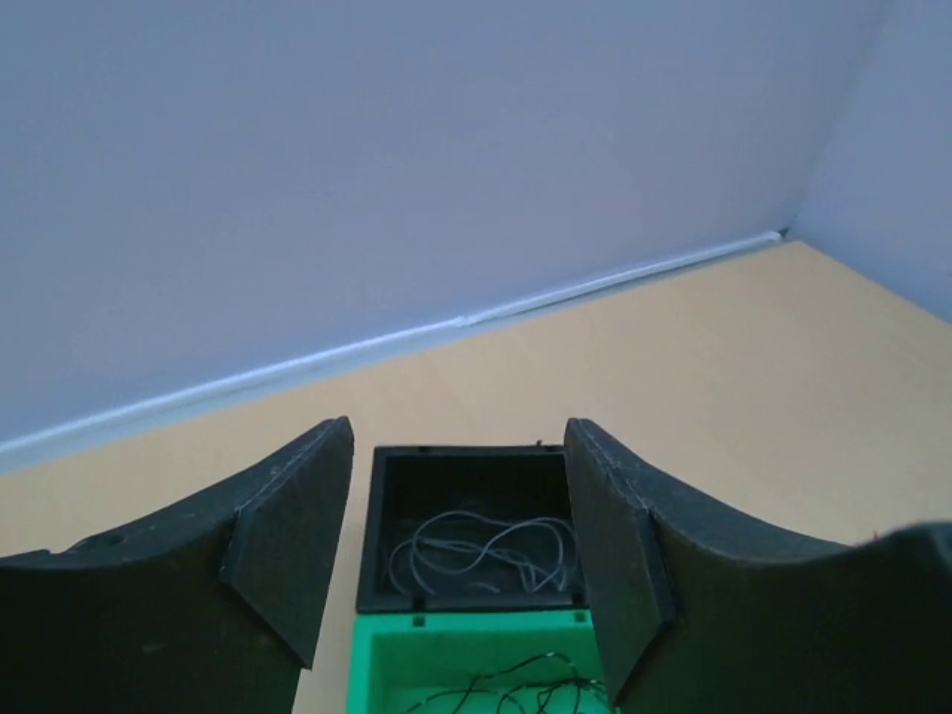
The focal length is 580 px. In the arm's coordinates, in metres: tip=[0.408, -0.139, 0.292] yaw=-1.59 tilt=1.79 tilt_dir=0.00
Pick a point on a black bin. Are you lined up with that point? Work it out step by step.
Black bin: at (470, 534)
Spot straight below the gripper: below the picture
Error right in the picture ≈ 0.011 m
Error up in the picture ≈ 0.154 m
Picture right, in the arm's axes = (cos(yaw), sin(yaw)) = (cos(-1.59), sin(-1.59)) = (-0.019, -1.000)
Picture up, in the arm's axes = (-sin(yaw), cos(yaw)) = (1.000, -0.019)
Move = error right × picture right + error up × picture up = 0.011 × (-0.019, -1.000) + 0.154 × (1.000, -0.019) = (0.154, -0.014) m
New position = tip + move = (0.408, -0.139) + (0.154, -0.014) = (0.562, -0.153) m
Distance to move = √(0.154² + (-0.014)²) = 0.155 m
Lined up (within 0.02 m)? 0.155 ≥ 0.02, so no
